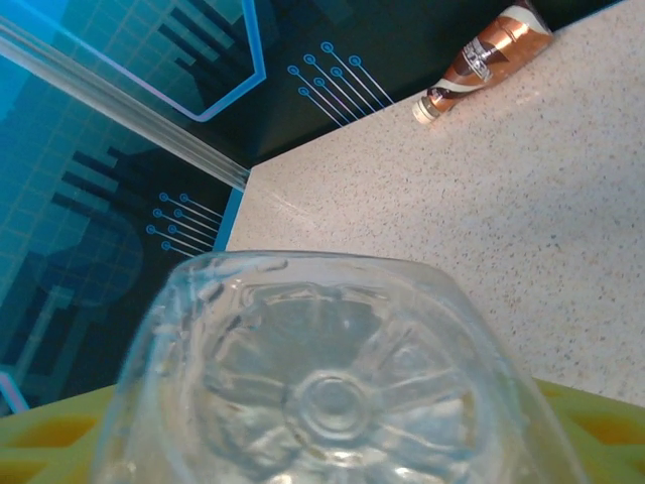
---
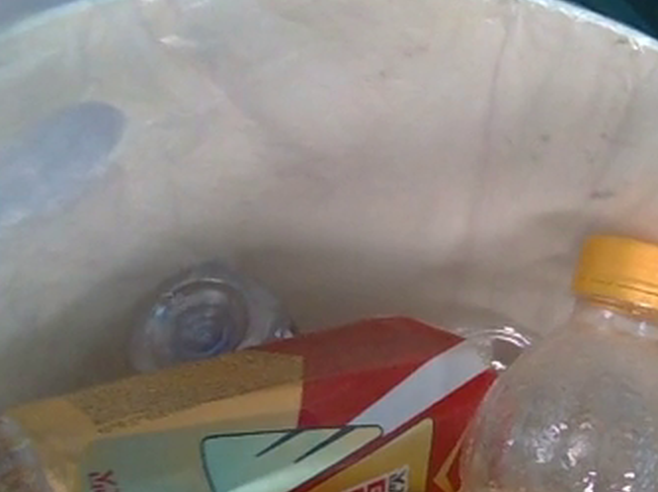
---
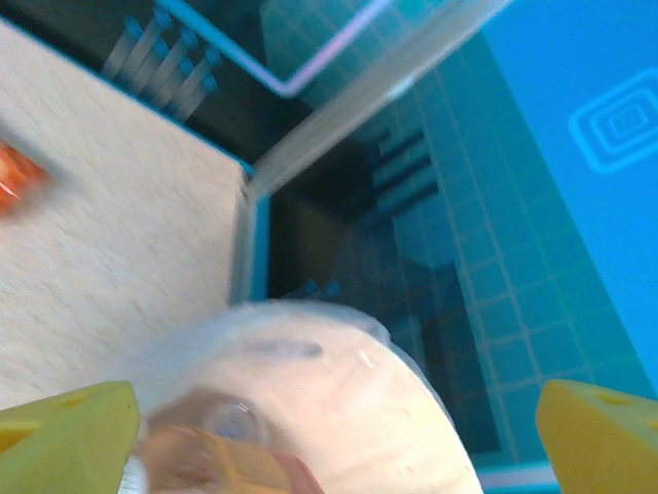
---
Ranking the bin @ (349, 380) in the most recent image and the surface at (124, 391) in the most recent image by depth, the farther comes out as the bin @ (349, 380) in the most recent image.
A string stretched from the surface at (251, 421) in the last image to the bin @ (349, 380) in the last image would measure 7.9 cm.
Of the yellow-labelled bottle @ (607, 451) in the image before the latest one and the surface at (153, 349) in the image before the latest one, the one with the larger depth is the surface at (153, 349) in the image before the latest one.
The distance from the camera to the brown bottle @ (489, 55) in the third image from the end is 42.4 cm.
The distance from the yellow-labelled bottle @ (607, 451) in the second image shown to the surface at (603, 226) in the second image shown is 6.4 cm.
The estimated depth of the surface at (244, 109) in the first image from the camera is 70.9 cm.
